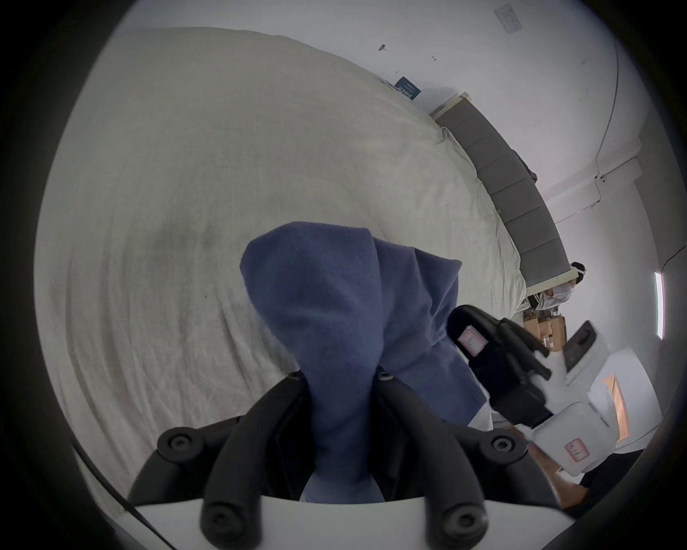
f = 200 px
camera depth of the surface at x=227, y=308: 0.11 m
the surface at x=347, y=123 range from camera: 0.27 m
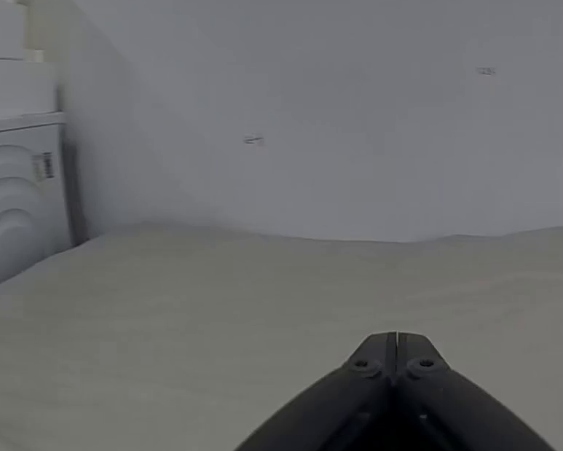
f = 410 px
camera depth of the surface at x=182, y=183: 1.23 m
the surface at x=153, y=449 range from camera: 0.42 m
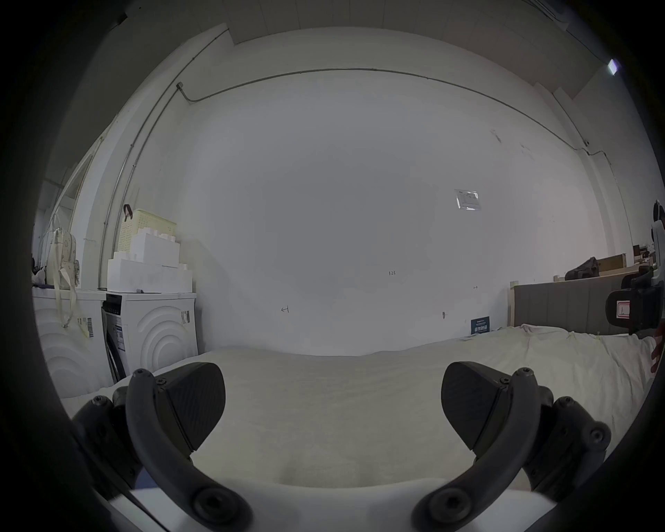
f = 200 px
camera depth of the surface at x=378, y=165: 1.23 m
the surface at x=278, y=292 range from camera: 1.15 m
